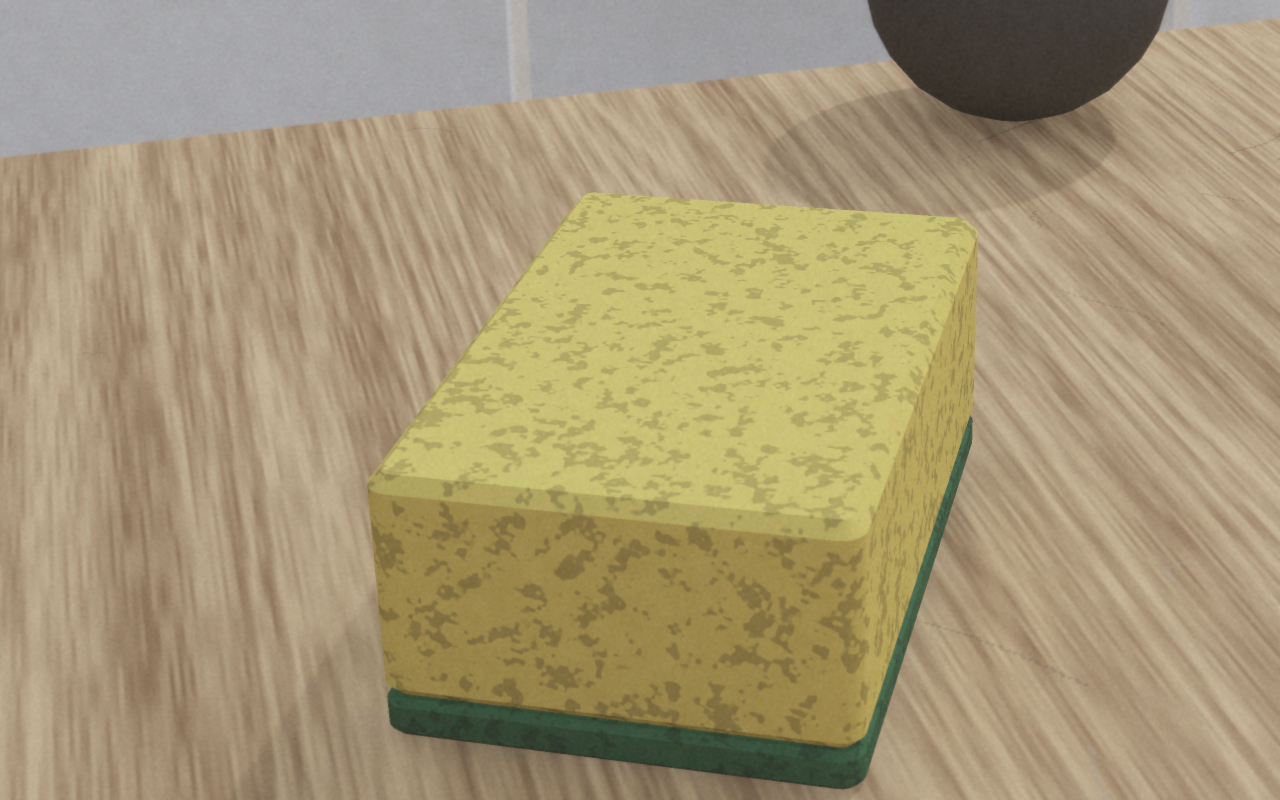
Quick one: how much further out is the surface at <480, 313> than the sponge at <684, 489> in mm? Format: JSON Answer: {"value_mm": 148}
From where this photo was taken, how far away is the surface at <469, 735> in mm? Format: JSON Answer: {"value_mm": 343}
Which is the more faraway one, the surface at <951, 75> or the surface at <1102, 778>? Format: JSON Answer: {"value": "surface at <951, 75>"}
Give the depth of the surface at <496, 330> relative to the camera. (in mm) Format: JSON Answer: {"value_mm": 368}
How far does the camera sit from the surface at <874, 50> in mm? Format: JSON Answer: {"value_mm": 2860}
